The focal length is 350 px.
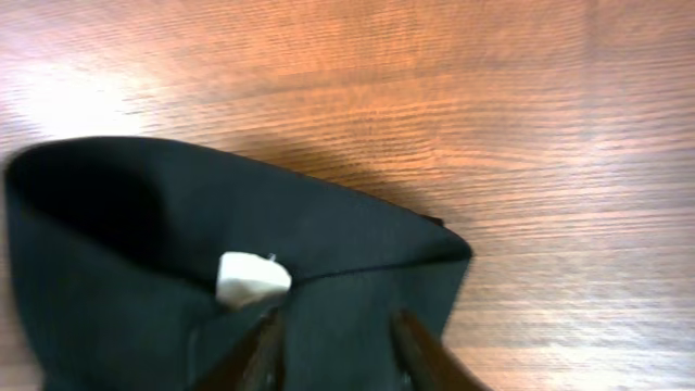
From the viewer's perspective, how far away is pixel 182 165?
6.63 inches

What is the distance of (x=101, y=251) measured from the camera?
17.8 centimetres

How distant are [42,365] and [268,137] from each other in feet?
0.572

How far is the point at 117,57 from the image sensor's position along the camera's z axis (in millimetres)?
178

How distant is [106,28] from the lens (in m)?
0.177

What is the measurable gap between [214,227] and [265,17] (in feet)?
0.349

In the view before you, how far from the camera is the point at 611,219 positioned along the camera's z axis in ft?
0.556

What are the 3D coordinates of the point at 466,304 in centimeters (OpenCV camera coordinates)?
(6.2, 5.6, 17.8)

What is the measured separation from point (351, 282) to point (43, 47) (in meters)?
0.199

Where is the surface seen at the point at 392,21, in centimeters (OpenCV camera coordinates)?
(2.3, -8.3, 16.7)

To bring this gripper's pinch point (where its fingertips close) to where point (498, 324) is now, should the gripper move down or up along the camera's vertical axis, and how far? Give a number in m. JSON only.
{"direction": "down", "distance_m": 0.031}

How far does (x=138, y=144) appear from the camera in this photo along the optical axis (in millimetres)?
165

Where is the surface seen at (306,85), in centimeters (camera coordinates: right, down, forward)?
(-1.8, -5.4, 17.3)

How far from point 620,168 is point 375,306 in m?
0.135

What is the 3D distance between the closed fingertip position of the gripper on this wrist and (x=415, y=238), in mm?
83

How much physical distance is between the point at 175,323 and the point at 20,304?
8.4 cm

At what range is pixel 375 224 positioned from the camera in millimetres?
168

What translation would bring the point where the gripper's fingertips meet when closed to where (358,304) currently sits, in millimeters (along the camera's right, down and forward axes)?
(7, 20, 79)

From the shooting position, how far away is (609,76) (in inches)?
6.43

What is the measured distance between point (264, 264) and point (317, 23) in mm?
122

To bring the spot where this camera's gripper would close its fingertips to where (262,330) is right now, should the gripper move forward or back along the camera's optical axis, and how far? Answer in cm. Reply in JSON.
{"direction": "back", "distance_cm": 1.9}

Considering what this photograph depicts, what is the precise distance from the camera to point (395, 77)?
0.170 m
